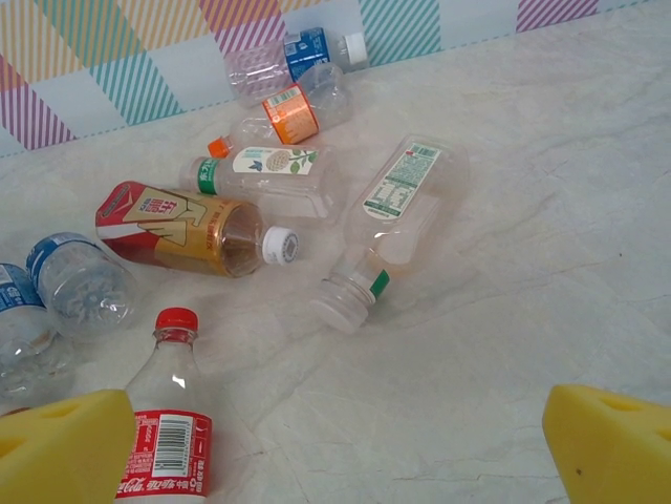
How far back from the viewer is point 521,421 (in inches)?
9.77

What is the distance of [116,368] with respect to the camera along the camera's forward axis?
0.343m

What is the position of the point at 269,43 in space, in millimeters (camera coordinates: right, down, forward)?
(-72, -247, 483)

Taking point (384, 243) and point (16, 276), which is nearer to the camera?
point (384, 243)

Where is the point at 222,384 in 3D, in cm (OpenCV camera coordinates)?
(-8.2, 9.9, 31.1)

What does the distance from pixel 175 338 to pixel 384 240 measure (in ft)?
0.540

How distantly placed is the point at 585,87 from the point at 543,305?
245 millimetres

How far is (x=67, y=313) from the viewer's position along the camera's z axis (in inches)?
12.29

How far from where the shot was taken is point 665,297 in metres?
0.269

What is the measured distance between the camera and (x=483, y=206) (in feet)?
1.132

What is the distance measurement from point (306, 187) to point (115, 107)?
386 mm

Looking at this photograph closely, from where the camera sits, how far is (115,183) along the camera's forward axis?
0.495m

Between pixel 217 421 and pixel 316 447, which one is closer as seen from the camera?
pixel 316 447

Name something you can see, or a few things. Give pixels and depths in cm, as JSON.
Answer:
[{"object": "red-capped cola bottle", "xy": [174, 420], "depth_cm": 24.6}, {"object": "green-label bottle", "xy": [394, 221], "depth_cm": 28.6}]

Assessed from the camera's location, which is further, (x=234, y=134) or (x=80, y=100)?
(x=80, y=100)

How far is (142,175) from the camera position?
1.606 feet

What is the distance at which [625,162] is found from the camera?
13.22 inches

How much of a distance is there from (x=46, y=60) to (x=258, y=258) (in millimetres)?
415
